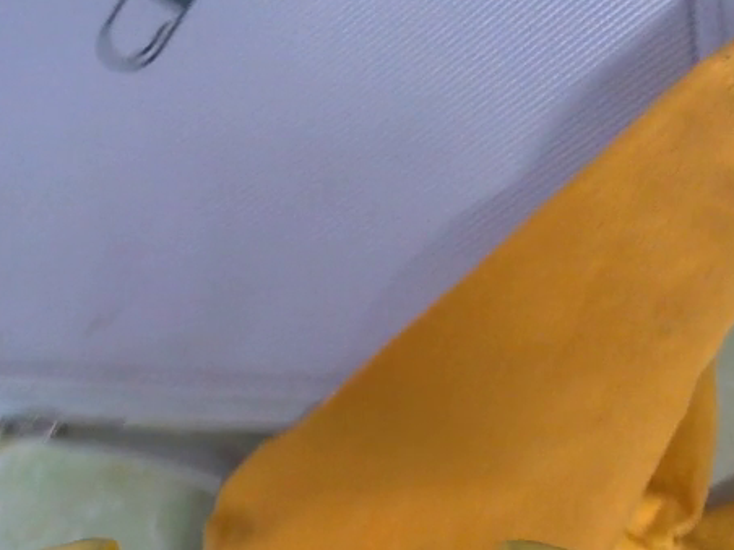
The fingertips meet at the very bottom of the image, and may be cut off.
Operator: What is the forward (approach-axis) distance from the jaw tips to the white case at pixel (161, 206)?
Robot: 3.0 inches
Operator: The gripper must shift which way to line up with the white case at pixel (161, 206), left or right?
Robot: Left
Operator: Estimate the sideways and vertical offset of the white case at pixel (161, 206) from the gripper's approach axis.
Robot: Left 1.4 inches, then up 1.0 inches
